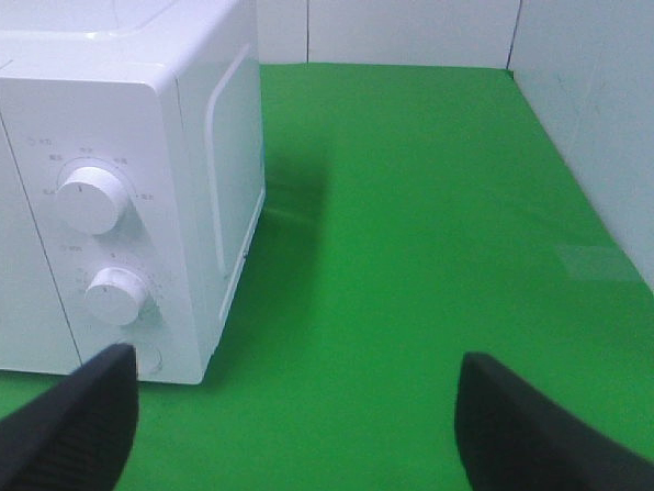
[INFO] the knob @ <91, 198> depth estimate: 31.0 cm
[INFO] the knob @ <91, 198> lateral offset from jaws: left: 11.5 cm
